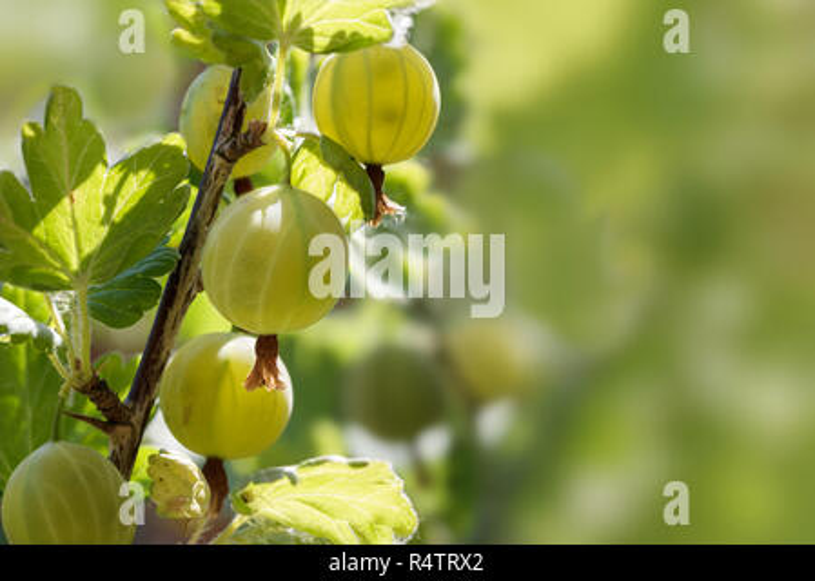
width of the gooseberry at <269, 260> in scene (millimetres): 17
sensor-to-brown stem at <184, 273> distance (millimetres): 208
